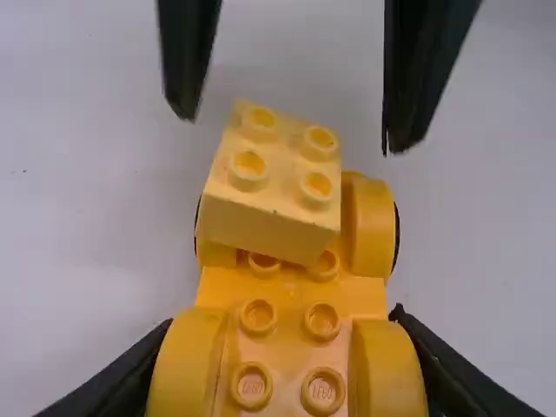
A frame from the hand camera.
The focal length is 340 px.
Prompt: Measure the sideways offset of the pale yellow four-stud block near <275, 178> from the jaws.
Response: left: 0.3 cm

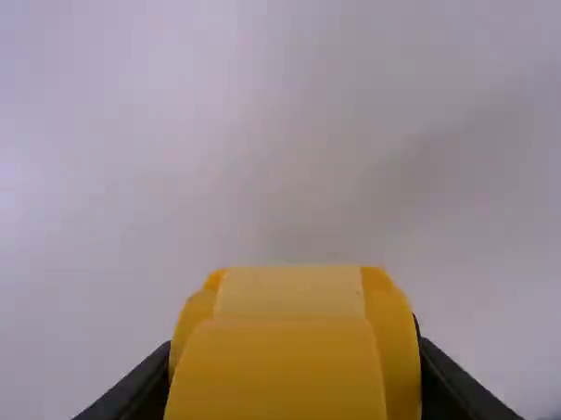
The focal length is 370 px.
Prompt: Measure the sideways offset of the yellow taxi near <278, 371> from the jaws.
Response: left: 0.4 cm

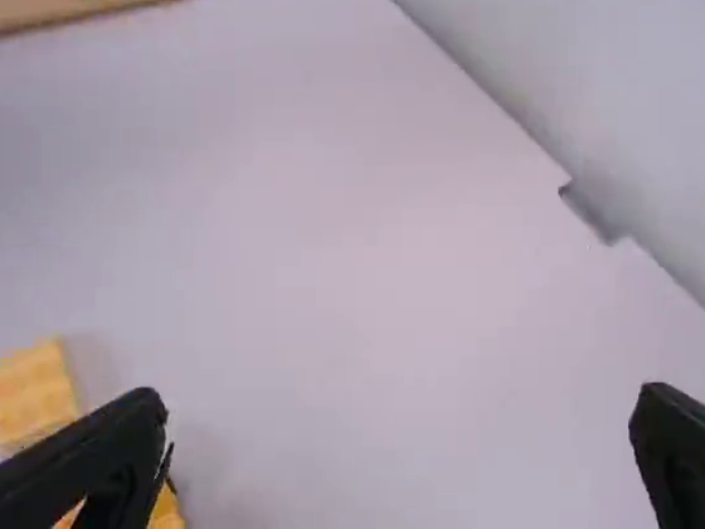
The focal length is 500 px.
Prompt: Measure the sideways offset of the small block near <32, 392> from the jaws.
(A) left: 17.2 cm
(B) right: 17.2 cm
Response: A

